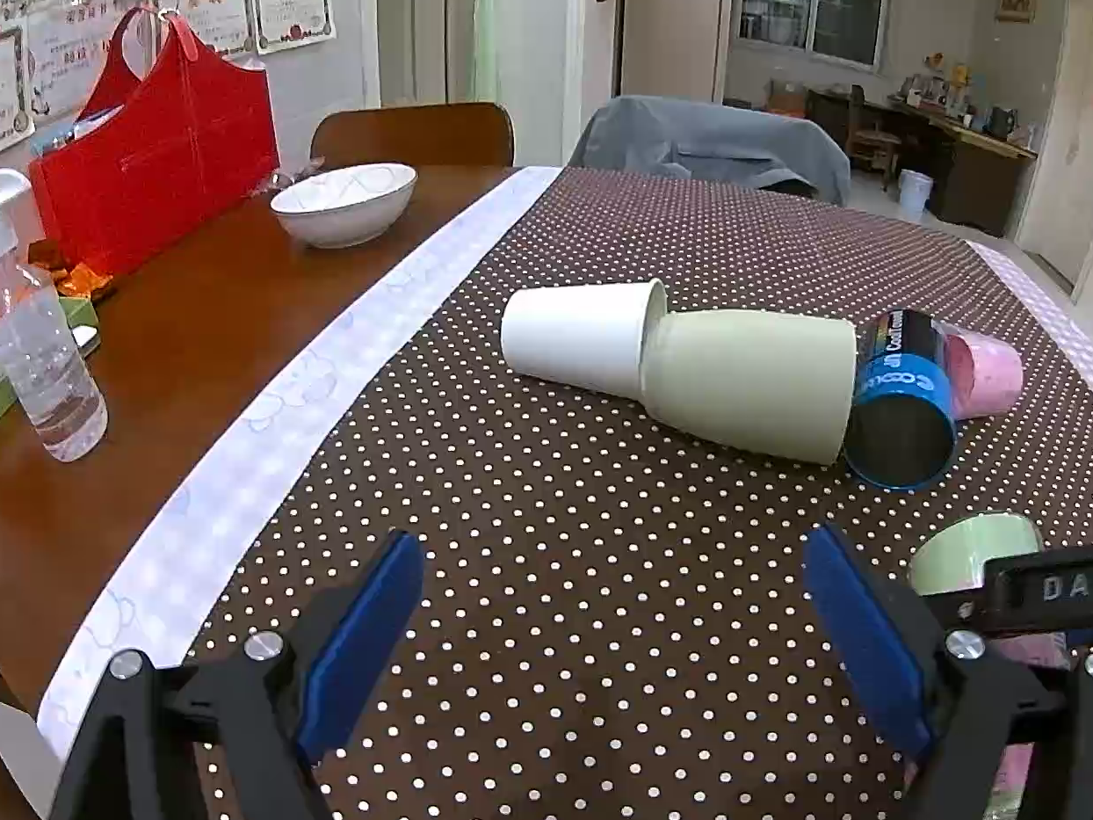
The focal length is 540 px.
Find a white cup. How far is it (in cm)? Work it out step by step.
Pixel: (579, 337)
Opposite edges: (569, 384), (590, 285)
Apparent size = √((590 - 569)² + (384 - 285)²) = 101 px
True size ≈ 5.7 cm
Distance = focal length · true size / apparent size = 540 · 5.7 / 101 = 30.5 cm
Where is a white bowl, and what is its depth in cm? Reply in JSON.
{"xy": [335, 218], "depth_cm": 46.0}
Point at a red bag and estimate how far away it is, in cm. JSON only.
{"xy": [189, 146], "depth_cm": 52.3}
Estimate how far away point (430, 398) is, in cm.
31.3
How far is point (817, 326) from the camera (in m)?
0.254
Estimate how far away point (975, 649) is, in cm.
6.5
